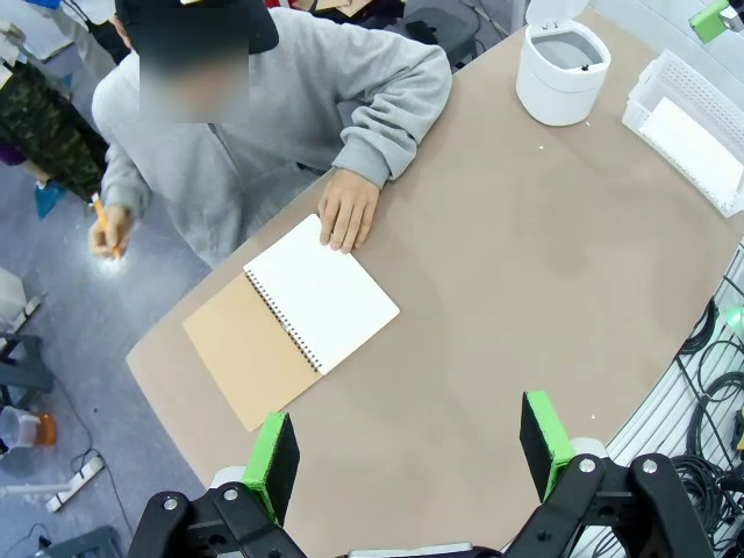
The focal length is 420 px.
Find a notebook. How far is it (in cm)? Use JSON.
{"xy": [287, 320], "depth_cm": 60.4}
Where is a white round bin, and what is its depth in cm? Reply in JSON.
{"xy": [570, 80], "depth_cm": 52.5}
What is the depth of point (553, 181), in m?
0.611
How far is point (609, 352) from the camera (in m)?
0.527
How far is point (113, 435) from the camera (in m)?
1.456
